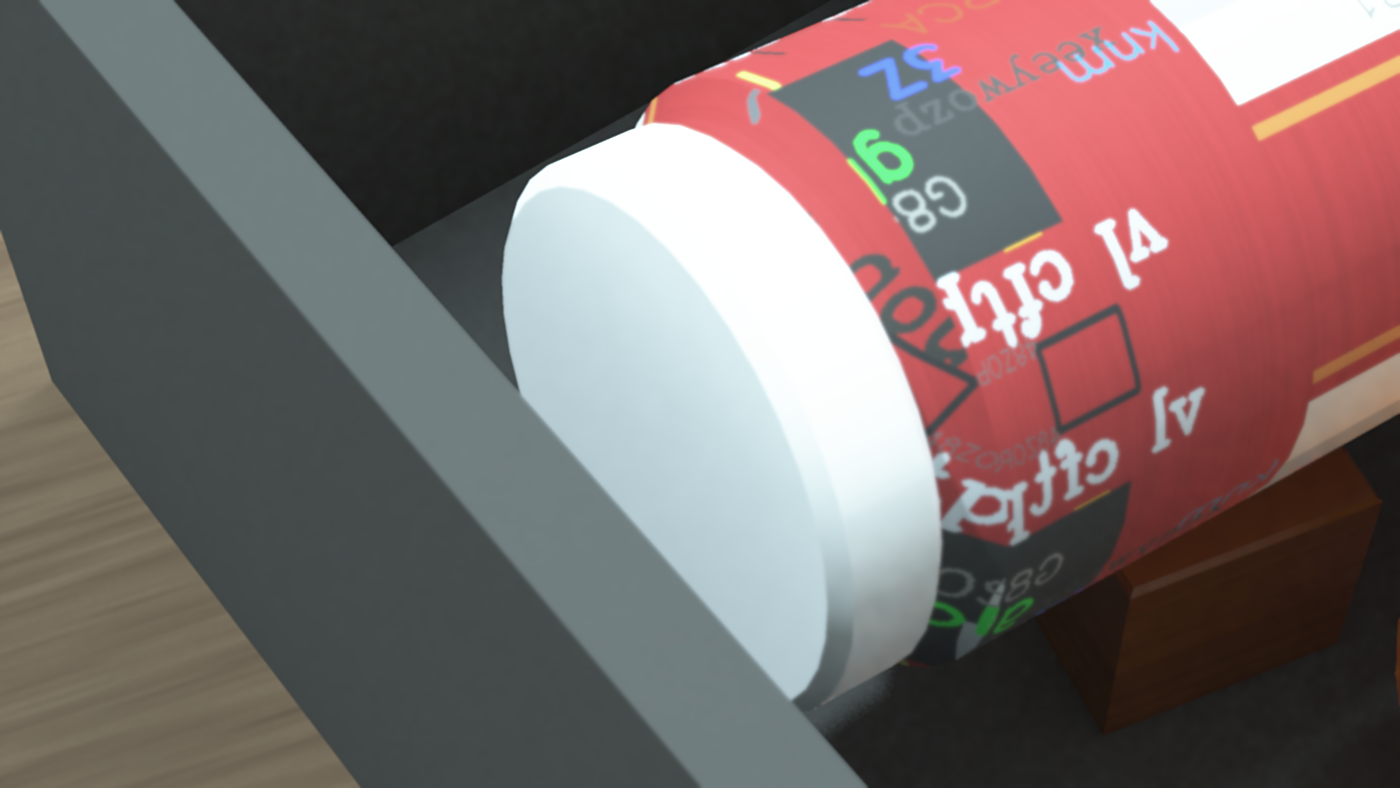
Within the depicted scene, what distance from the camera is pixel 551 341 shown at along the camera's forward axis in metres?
0.319

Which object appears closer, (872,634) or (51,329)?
(872,634)

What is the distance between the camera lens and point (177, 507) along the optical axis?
0.390m

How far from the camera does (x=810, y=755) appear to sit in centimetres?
24.8

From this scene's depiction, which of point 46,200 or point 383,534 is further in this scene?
point 46,200

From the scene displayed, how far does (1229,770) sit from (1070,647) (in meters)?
0.027

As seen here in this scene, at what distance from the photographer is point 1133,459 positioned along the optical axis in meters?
0.299

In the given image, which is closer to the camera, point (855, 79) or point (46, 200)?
point (855, 79)

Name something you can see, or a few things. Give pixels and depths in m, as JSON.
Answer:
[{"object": "jar", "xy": [967, 305], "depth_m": 0.285}]

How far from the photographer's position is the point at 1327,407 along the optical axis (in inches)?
12.48

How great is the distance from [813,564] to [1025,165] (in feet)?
0.154

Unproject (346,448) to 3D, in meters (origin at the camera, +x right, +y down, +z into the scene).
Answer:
(-0.037, 0.006, 0.291)

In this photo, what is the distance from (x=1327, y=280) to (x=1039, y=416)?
41 mm

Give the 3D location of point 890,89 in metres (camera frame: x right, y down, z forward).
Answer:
(0.020, -0.032, 0.296)

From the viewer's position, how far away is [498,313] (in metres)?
0.426

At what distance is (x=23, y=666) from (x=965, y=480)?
0.538ft

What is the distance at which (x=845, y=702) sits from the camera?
1.264 feet

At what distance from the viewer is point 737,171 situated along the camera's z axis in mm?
291
